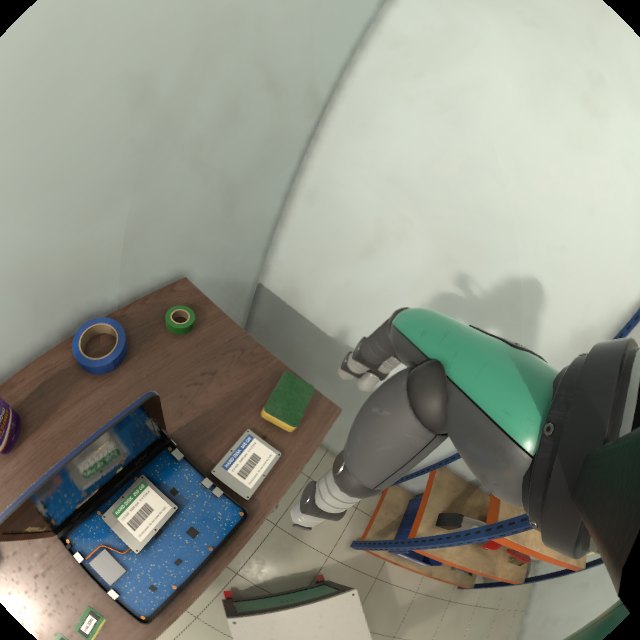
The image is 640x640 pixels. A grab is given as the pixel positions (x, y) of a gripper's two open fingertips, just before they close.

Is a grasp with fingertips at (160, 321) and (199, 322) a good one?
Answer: Yes

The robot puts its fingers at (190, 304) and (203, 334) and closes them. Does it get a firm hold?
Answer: No

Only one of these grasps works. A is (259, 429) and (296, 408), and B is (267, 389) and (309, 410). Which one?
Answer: B

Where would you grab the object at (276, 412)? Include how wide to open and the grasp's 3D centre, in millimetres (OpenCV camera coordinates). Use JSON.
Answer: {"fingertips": [[266, 391], [307, 414]], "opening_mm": 86, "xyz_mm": [-60, 151, 448]}

